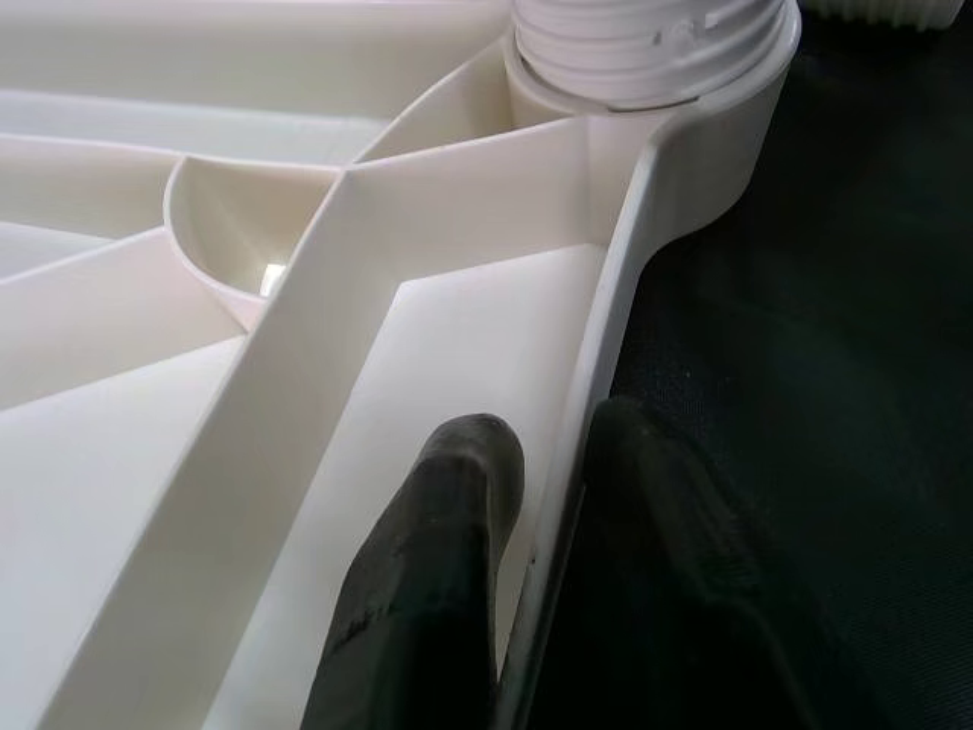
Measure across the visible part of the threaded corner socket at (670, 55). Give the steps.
Actual span ≈ 4.6 cm
Edge pixels: (519, 55), (757, 55)
Apparent span = 757 − 519 = 238 px
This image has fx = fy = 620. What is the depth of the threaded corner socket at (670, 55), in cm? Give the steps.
Distance from the camera = focal length × actual span ÷ apparent span = 620 × 4.6 ÷ 238 = 12.0 cm
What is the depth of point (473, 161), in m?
0.130
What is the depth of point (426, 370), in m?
0.153
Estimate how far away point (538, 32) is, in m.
0.117
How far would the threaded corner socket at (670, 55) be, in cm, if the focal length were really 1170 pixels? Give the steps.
Distance from the camera = focal length × actual span ÷ apparent span = 1170 × 4.6 ÷ 238 = 22.6 cm
